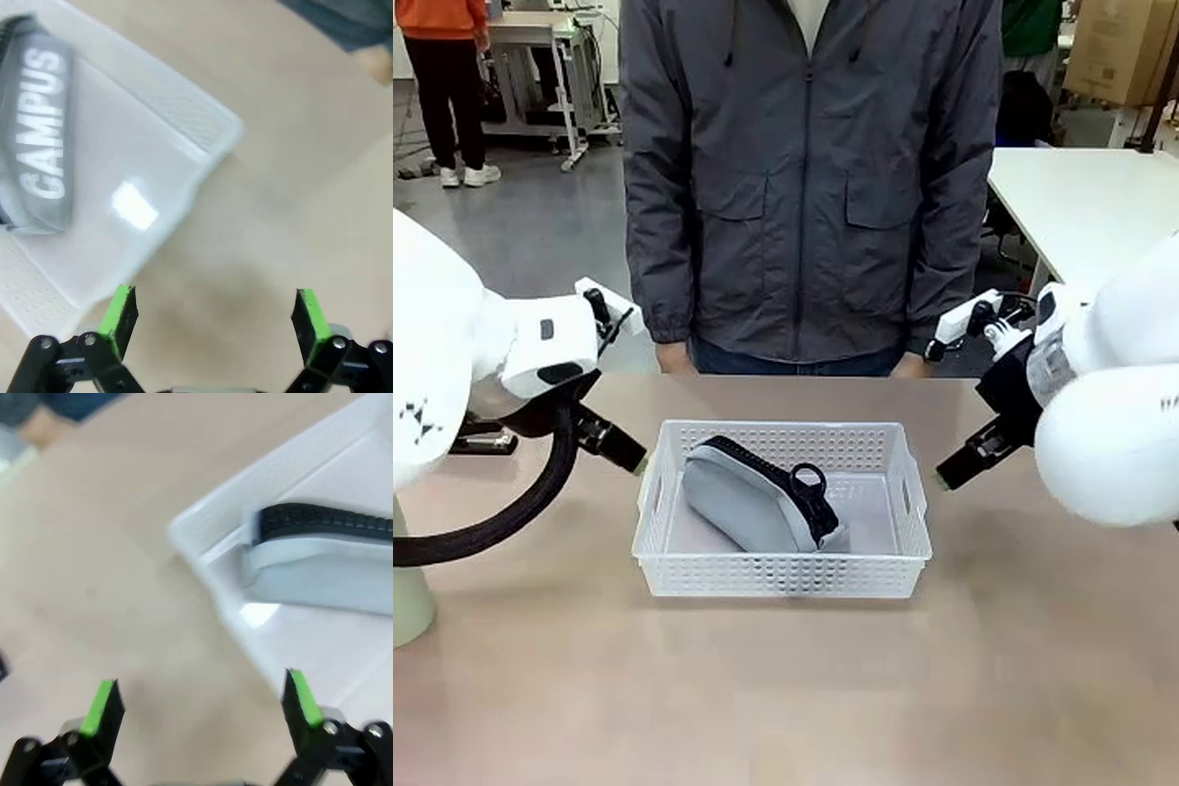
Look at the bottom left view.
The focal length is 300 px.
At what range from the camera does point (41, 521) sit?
0.28m

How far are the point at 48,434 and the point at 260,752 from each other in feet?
1.52

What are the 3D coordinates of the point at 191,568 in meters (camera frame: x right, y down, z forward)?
(-0.005, -0.020, 0.268)

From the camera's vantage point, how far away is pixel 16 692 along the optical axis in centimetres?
25.3

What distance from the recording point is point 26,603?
0.885ft

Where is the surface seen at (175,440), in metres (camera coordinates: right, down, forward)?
(-0.021, -0.159, 0.291)

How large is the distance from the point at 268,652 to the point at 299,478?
0.17 meters

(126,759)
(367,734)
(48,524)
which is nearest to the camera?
(367,734)

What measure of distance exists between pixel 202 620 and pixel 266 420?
0.753ft

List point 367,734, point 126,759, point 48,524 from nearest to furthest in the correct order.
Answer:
point 367,734 < point 126,759 < point 48,524

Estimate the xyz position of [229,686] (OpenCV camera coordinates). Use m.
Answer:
(0.030, 0.085, 0.249)

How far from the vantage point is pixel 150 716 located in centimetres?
24.7

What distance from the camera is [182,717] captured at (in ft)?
0.81

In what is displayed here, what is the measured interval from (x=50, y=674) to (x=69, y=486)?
0.657 ft

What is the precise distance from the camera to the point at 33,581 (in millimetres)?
273

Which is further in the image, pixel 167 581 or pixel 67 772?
pixel 167 581

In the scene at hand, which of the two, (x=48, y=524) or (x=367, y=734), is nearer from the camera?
(x=367, y=734)

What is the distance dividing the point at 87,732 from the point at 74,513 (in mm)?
247

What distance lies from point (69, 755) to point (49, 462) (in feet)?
1.07

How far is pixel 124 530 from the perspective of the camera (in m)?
0.28

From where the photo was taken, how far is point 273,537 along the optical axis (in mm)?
186

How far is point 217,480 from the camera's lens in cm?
27.9

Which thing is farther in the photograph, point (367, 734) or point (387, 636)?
point (387, 636)
